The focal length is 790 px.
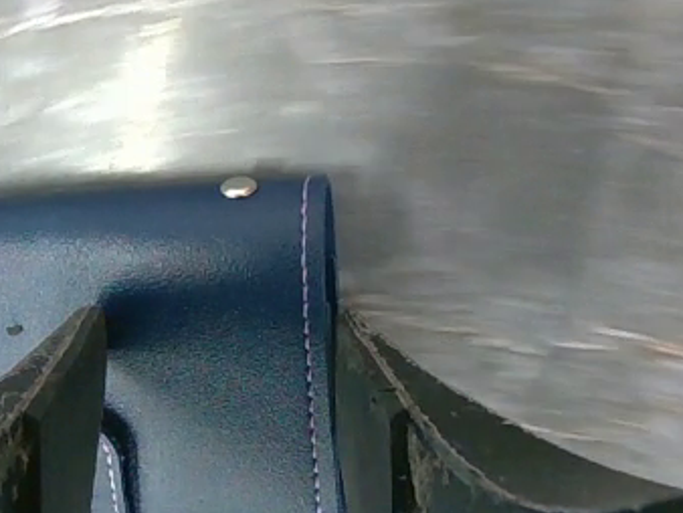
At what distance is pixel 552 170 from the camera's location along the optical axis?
0.15 meters

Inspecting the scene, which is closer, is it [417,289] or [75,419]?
[75,419]

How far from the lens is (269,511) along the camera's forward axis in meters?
0.16

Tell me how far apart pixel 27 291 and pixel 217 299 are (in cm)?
3.9

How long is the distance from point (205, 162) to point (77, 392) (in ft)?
0.19

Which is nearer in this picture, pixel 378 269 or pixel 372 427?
pixel 372 427

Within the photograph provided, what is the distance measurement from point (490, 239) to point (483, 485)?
0.274ft

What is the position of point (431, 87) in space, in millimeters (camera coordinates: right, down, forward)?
(16, -30, 144)

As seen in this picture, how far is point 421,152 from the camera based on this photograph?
148 mm

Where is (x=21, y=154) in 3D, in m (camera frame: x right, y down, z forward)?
(-0.067, -0.021, 0.158)

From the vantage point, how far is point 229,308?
5.72 inches

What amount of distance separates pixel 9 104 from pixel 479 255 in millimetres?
99

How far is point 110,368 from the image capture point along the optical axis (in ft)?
0.50

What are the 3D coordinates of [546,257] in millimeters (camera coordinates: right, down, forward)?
(37, 0, 150)

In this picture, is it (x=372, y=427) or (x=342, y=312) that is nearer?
(x=372, y=427)

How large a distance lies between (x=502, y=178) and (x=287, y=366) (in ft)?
0.17

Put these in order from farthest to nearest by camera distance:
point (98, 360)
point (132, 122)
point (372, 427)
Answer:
point (132, 122) → point (98, 360) → point (372, 427)

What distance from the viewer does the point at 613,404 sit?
0.514ft

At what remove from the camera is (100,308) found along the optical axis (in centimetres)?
14.7

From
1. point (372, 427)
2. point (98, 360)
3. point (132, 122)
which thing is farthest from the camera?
point (132, 122)

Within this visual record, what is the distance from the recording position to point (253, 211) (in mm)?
144

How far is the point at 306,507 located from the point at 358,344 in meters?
0.05

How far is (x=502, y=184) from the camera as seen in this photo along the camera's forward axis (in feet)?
0.48
